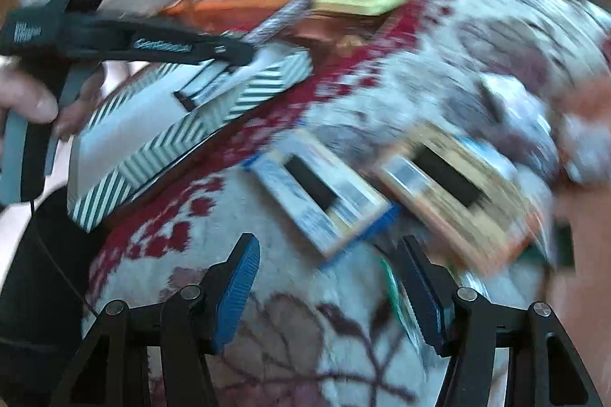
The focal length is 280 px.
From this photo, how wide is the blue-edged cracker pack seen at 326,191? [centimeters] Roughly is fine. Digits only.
5
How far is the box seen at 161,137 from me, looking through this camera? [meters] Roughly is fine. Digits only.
0.23
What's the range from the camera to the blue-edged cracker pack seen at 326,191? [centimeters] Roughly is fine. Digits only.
19
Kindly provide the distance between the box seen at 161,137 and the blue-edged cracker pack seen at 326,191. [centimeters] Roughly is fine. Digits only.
17
